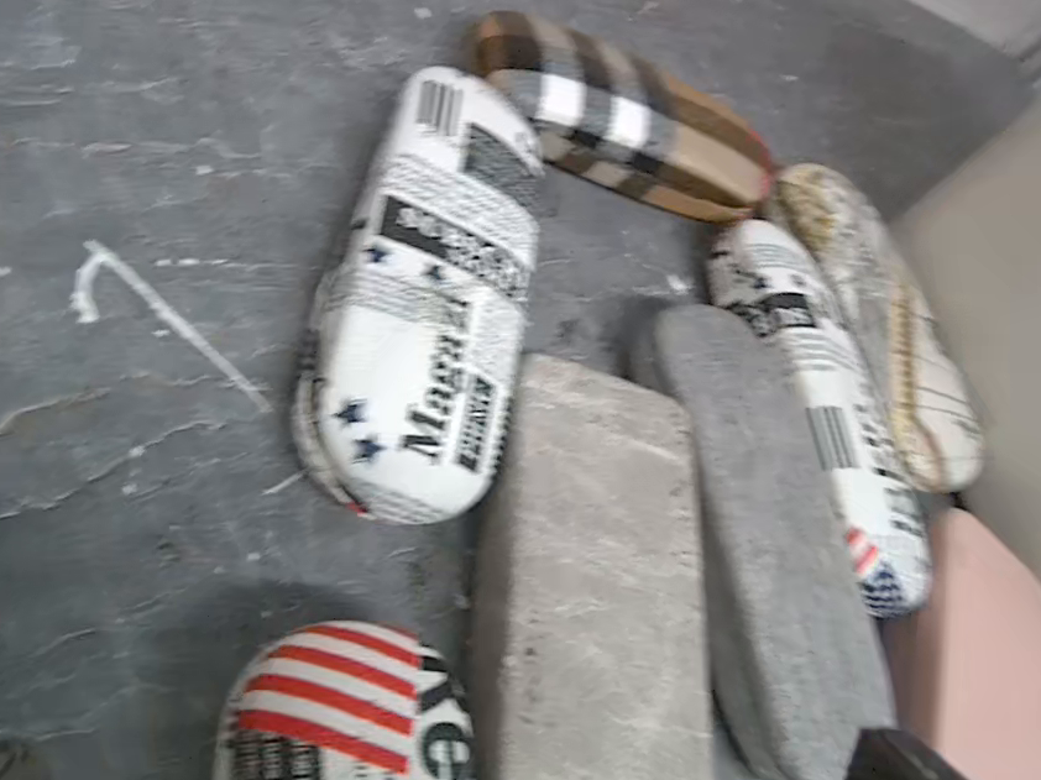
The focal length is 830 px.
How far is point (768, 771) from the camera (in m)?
0.263
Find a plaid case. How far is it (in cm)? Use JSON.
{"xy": [633, 129], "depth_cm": 34.2}
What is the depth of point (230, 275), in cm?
26.4
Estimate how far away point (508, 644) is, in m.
0.222
